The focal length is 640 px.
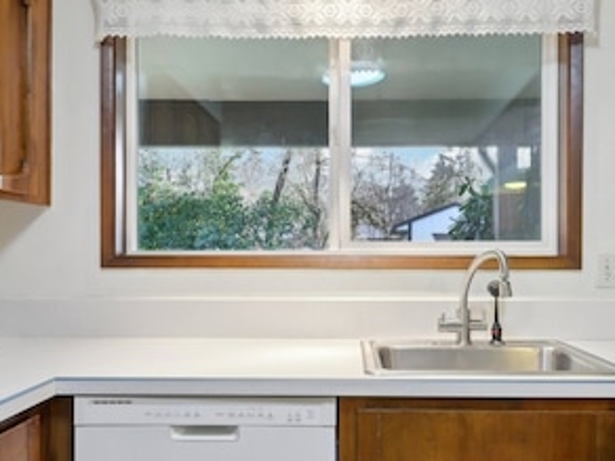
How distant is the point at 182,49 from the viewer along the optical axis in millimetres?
2195

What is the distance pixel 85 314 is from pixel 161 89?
2.59ft

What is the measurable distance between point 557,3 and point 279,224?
1116 mm

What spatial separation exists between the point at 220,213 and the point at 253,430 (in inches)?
36.4

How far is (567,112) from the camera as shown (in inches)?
80.4

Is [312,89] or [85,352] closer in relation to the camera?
[85,352]

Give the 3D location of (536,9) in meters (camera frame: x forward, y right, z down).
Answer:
(1.97, 0.71, -0.68)

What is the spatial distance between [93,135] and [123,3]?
16.9 inches

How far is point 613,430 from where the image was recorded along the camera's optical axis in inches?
53.2

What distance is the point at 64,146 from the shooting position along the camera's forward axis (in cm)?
214

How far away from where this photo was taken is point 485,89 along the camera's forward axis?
2.11 metres

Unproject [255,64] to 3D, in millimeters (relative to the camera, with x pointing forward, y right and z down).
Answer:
(2172, -167, -552)

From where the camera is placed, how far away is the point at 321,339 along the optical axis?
6.46ft

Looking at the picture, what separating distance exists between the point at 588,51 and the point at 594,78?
89 millimetres

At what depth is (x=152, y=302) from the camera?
2.05m

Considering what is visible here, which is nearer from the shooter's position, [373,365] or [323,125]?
[373,365]

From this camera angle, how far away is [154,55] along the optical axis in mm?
2211

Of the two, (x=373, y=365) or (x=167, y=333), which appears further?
(x=167, y=333)

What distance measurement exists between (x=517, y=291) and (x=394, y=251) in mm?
410

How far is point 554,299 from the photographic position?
196 cm

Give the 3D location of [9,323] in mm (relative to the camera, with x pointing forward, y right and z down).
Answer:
(2088, -953, 302)
